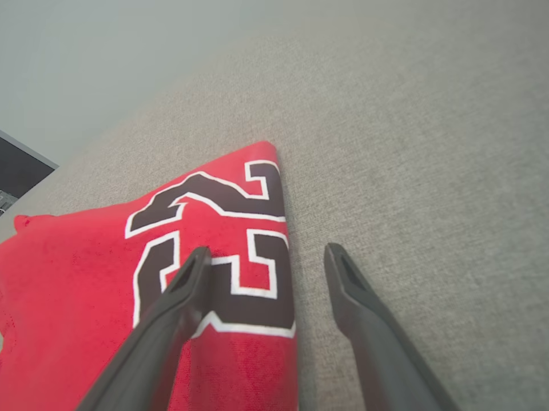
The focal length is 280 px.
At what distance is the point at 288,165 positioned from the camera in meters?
0.15

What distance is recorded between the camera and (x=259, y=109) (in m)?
0.20

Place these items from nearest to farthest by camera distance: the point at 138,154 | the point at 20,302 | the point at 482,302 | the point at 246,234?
the point at 482,302 < the point at 246,234 < the point at 20,302 < the point at 138,154

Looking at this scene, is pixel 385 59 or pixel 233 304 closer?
pixel 233 304

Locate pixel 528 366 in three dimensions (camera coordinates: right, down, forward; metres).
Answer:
(0.069, 0.043, 0.072)

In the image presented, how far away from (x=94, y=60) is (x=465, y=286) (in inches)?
29.11

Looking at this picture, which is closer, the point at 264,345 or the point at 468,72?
the point at 264,345

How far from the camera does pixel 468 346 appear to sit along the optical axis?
0.08 metres

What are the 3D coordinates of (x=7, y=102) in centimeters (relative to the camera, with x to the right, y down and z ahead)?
(-61.6, -24.0, 63.4)

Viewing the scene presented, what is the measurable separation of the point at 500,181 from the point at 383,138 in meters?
0.05

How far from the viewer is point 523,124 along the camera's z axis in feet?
0.34

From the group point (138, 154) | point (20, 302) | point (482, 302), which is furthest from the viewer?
point (138, 154)

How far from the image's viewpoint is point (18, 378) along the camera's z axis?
4.90 inches

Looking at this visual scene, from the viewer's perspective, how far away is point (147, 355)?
0.202ft

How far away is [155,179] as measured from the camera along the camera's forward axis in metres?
0.22

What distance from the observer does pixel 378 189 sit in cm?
11.8

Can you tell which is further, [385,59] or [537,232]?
[385,59]

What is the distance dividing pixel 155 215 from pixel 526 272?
0.14 m

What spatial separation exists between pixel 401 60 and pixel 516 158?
0.268 feet

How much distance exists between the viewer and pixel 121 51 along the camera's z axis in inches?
22.91

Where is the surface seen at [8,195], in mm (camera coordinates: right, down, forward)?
(-1104, -45, 1121)

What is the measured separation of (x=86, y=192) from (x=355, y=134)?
27.2cm
